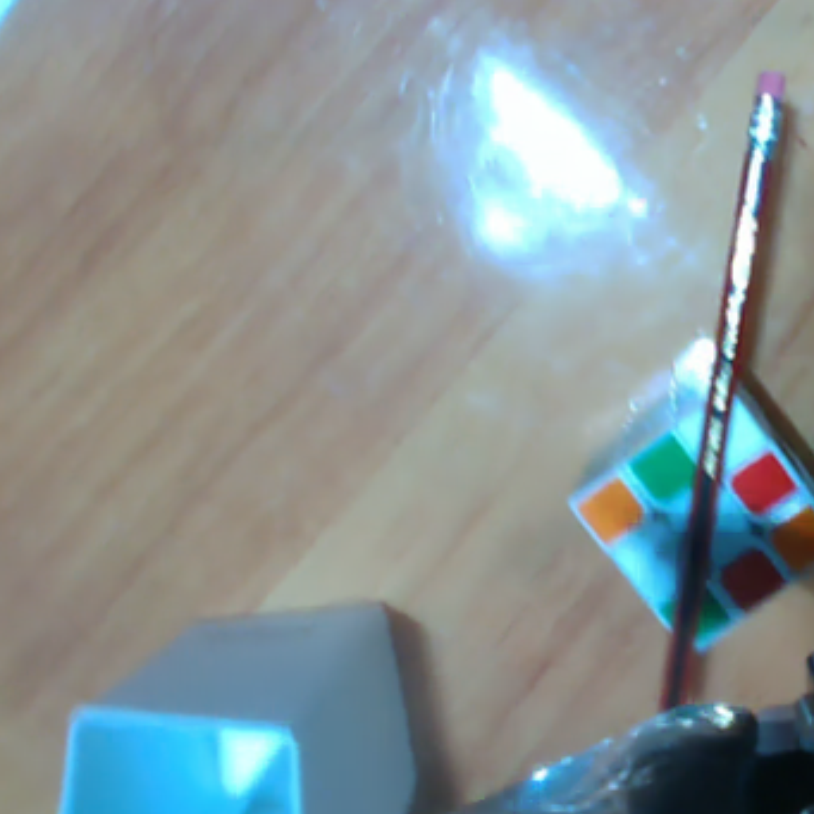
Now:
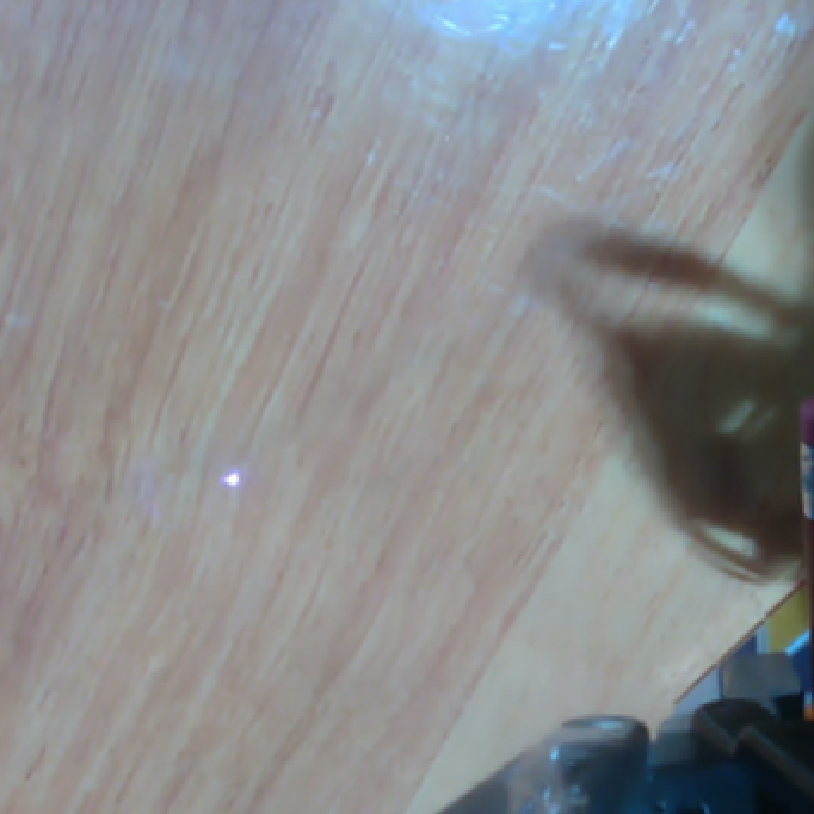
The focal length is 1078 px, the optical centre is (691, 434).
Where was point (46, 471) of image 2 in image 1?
[176, 117]
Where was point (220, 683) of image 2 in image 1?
[231, 343]
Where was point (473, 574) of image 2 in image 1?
[466, 291]
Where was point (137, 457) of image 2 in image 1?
[249, 123]
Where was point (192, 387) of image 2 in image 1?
[313, 78]
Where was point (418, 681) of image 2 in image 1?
[391, 381]
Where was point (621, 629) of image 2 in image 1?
[565, 371]
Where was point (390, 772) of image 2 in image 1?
[337, 467]
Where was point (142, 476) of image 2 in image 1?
[247, 139]
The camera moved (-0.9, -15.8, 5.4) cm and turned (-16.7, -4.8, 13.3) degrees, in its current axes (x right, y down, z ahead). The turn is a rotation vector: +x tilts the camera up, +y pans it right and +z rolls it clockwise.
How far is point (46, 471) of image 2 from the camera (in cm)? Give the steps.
Same point in image 1: (176, 117)
Lens distortion: small
Corrected for the turn = (176, 117) rotated by (16.7, 4.8, -13.3) degrees = (128, -106)
Disparity in y = -106 - 471 = -577 px
Pixels from centre = -106 - 434 = -540 px
Depth = (focal length * move down - pixels from centre * move ahead) / disparity = (1078 * (-15.8) - (-540) * 5.4) / (-577) = (-17032.4 - (-2916)) / (-577) = -14116.4 / (-577) = 24.5 cm
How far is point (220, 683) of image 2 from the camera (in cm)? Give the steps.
Same point in image 1: (231, 343)
Lens distortion: small
Corrected for the turn = (231, 343) rotated by (16.7, 4.8, -13.3) degrees = (267, 125)
Disparity in y = 125 - 683 = -558 px
Pixels from centre = 125 - 434 = -309 px
Depth = (focal length * move down - pixels from centre * move ahead) / disparity = (1078 * (-15.8) - (-309) * 5.4) / (-558) = (-17032.4 - (-1668.6)) / (-558) = -15363.8 / (-558) = 27.5 cm
